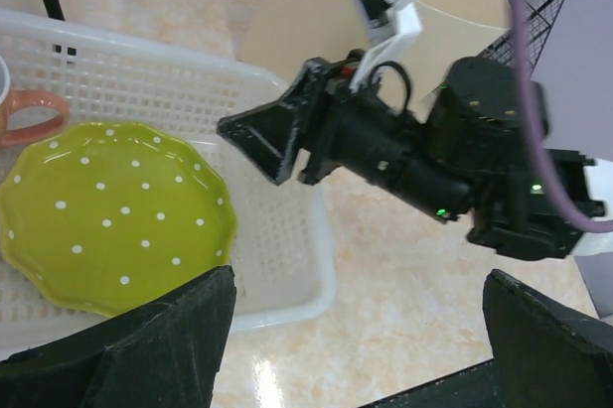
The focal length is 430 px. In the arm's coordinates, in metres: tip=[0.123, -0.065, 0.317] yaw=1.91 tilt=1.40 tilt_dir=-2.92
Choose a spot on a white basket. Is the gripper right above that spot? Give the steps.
White basket: pixel (150, 82)
Spot straight below the gripper: (167, 385)
Offset right in the image: about -0.082 m
Offset up in the image: about 0.256 m
Image right, in the arm's axes = (cos(yaw), sin(yaw)) = (cos(1.91), sin(1.91)) = (-0.333, 0.943)
Image up, in the arm's axes = (-sin(yaw), cos(yaw)) = (-0.943, -0.333)
Move = offset right * image right + offset up * image up = -0.082 * (-0.333, 0.943) + 0.256 * (-0.943, -0.333) = (-0.214, -0.163) m
New position = tip + move = (0.123, -0.065) + (-0.214, -0.163) = (-0.091, -0.228) m
Length of the move = sqrt((-0.214)^2 + (-0.163)^2) = 0.269 m
Lined up (within 0.02 m)? 0.269 >= 0.02, so no
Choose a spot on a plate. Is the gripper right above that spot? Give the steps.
Plate: pixel (117, 219)
Spot straight below the gripper: (167, 385)
Offset right in the image: about -0.075 m
Offset up in the image: about 0.138 m
Image right, in the arm's axes = (cos(yaw), sin(yaw)) = (cos(1.91), sin(1.91)) = (-0.333, 0.943)
Image up, in the arm's axes = (-sin(yaw), cos(yaw)) = (-0.943, -0.333)
Move = offset right * image right + offset up * image up = -0.075 * (-0.333, 0.943) + 0.138 * (-0.943, -0.333) = (-0.105, -0.117) m
New position = tip + move = (0.123, -0.065) + (-0.105, -0.117) = (0.018, -0.182) m
Length of the move = sqrt((-0.105)^2 + (-0.117)^2) = 0.157 m
Lined up (within 0.02 m)? 0.157 >= 0.02, so no
